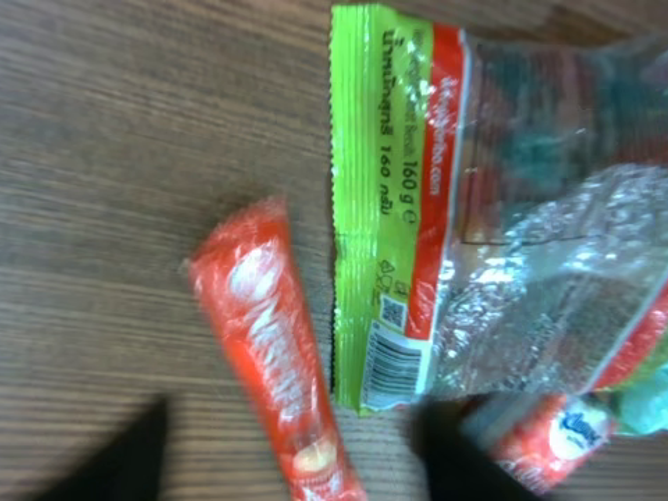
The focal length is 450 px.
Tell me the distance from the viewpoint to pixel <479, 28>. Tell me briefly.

Pixel <479, 28> has a depth from the camera of 14.0 centimetres.

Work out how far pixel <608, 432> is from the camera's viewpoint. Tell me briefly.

The estimated depth of pixel <608, 432> from the camera is 20.1 centimetres.

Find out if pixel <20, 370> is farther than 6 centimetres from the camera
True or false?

true

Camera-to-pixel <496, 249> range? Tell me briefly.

Pixel <496, 249> has a depth from the camera of 12.8 centimetres.

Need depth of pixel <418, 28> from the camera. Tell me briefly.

Relative to the camera, pixel <418, 28> sits at a depth of 12.1 centimetres.

